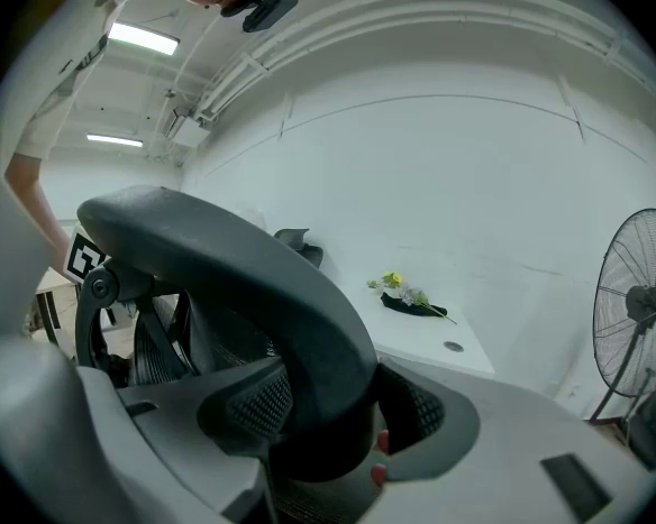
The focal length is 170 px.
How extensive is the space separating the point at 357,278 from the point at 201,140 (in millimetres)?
4420

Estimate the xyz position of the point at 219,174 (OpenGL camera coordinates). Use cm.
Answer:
(-188.7, 155.7, -255.6)

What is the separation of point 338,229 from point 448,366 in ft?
3.75

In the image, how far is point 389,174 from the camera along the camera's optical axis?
113.1cm

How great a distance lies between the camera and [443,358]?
0.44 meters

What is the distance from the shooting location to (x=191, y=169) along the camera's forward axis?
11.892 feet

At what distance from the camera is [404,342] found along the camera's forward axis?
539 millimetres

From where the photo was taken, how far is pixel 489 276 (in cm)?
80.1

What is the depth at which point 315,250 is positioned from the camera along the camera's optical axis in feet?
4.33

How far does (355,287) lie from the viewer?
1.26 metres

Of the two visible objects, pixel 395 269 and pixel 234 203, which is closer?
pixel 395 269

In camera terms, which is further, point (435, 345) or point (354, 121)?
point (354, 121)

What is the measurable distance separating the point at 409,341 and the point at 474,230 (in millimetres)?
836

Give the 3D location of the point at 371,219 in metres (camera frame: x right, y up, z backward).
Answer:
(0.313, 0.313, -1.207)

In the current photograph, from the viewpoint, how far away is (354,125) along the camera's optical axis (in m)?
1.27

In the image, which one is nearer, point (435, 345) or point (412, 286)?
point (435, 345)

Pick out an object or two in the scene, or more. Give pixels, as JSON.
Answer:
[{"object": "standing fan", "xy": [646, 311]}]

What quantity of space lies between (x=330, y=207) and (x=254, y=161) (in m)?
1.45
